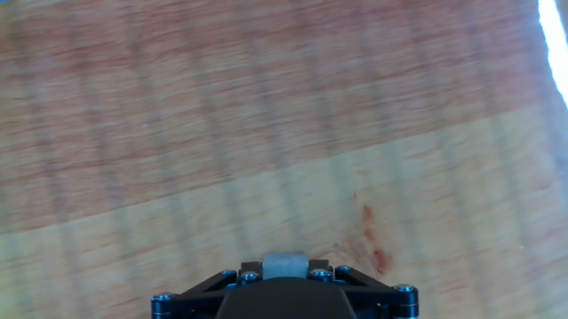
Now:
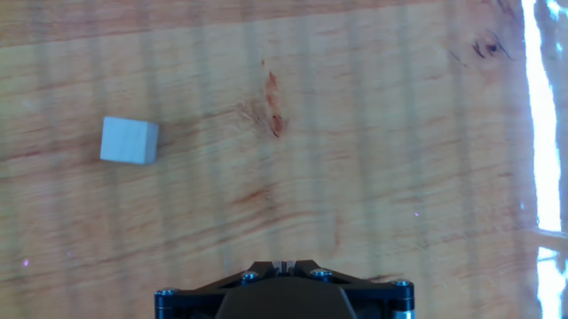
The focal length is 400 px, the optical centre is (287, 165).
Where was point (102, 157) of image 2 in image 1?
out of view
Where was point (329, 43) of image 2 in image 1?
[424, 166]
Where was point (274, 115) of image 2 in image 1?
[375, 251]
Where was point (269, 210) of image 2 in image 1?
out of view
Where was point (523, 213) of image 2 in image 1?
out of view
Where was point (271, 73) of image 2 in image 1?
[365, 205]
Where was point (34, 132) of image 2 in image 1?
[122, 305]
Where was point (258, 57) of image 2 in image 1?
[349, 191]
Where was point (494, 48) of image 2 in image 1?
out of view
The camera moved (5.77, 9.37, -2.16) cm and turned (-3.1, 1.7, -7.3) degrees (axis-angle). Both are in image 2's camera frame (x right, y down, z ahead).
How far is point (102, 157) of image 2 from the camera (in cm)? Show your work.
Match in image 1: out of view, so can't triangulate
Depth by eye ≈ 28.2 cm
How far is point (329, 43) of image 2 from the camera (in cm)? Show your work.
Match in image 1: (424, 166)
Lens distortion: small
With the camera's turn undone = (424, 166) rotated by (3.1, -1.7, 7.3) degrees = (411, 161)
Disparity in y = 161 - 43 = 118 px
Pixels from centre = 161 - 165 = -4 px
Depth = (focal length * move down - pixels from centre * move ahead) / disparity = (400 * 9.37 - (-4) * (-2.16)) / 118 = (3748 - 8.64) / 118 = 3739.36 / 118 = 31.7 cm
